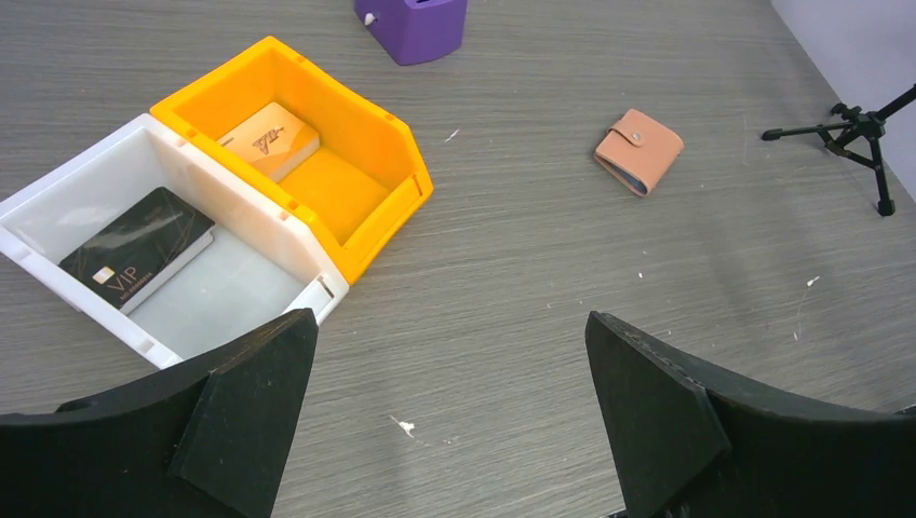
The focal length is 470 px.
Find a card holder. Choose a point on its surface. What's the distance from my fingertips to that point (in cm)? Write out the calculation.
Where the fingertips would meet: pixel (447, 318), depth ≈ 14.9 cm
Card holder: pixel (637, 151), depth ≈ 52.5 cm
Forward = object depth - fingertip depth = 52.5 - 14.9 = 37.6 cm
Right of the fingertips ≈ 20.7 cm
Down from the fingertips ≈ -14.1 cm
Total distance = √(forward² + right² + down²) = √(37.6² + 20.7² + (-14.1)²) = 45.2 cm
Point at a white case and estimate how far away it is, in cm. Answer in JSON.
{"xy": [261, 272], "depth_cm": 37.1}
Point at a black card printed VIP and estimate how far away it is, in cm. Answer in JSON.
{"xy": [116, 263], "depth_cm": 32.6}
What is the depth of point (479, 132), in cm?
49.9
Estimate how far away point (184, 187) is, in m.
0.355
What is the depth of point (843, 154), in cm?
64.2
